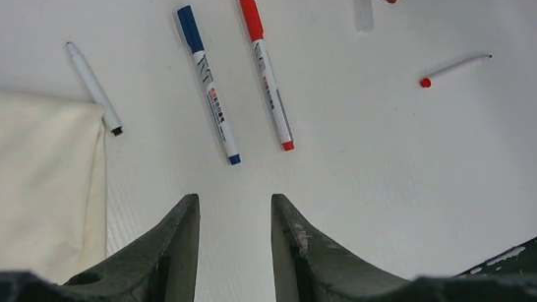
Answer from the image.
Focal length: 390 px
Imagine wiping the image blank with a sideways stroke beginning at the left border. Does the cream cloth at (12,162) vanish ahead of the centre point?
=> yes
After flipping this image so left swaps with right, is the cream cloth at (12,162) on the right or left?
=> right
